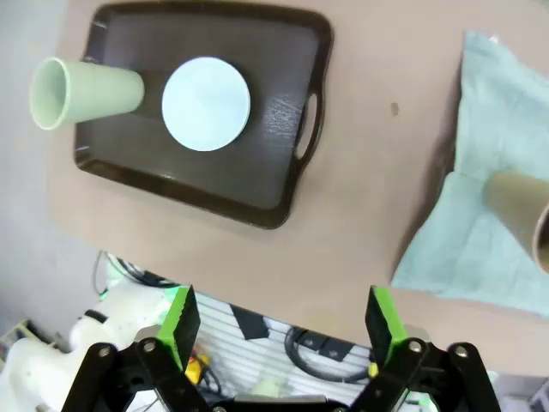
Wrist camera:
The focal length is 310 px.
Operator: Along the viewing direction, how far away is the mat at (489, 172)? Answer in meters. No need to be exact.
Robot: Its depth is about 0.34 m.
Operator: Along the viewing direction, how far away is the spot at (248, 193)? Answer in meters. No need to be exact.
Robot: Its depth is about 0.43 m.
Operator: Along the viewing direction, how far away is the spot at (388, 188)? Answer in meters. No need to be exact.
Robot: Its depth is about 0.39 m.
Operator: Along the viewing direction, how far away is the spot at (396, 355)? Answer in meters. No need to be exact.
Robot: Its depth is about 0.09 m.
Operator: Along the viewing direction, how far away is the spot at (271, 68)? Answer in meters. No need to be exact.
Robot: Its depth is about 0.37 m.
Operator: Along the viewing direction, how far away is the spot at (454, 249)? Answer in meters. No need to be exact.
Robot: Its depth is about 0.38 m.
